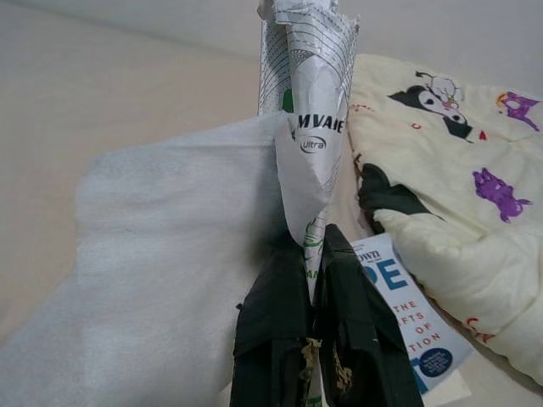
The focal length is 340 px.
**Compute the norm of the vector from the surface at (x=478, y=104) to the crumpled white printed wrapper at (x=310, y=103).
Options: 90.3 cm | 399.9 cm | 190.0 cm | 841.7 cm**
90.3 cm

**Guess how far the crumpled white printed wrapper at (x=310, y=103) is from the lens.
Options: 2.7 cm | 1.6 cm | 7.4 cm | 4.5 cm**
7.4 cm

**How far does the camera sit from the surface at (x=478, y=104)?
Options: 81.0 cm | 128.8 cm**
81.0 cm

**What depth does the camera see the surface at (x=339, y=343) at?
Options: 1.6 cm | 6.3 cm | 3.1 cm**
6.3 cm

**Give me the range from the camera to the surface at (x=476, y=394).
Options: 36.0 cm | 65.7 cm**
36.0 cm

